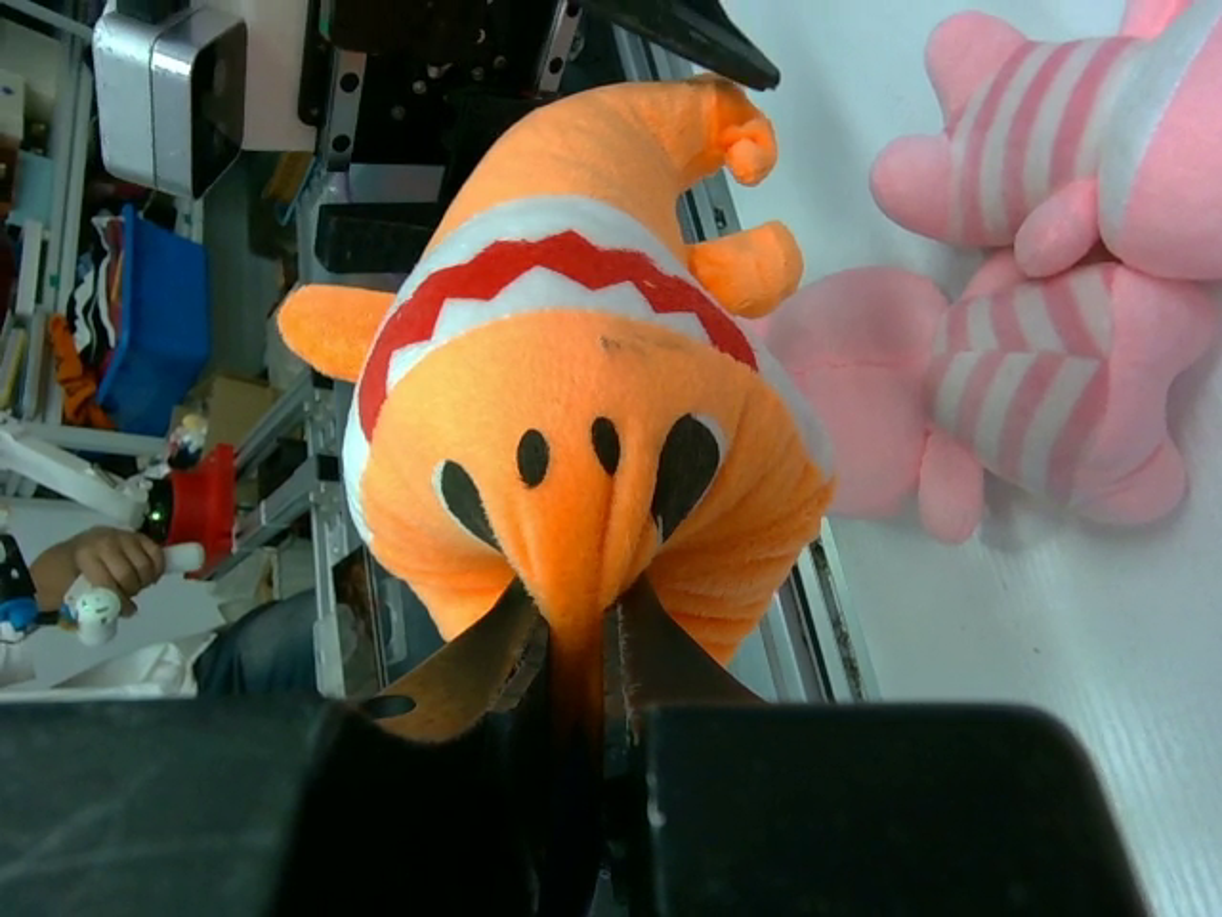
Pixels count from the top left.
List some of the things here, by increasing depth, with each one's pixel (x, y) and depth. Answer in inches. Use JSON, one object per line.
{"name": "pink striped plush toy", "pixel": [1054, 388], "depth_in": 10.4}
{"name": "pink striped plush toy", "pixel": [1053, 153], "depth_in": 11.1}
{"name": "blue plastic bin", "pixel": [165, 333], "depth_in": 102.7}

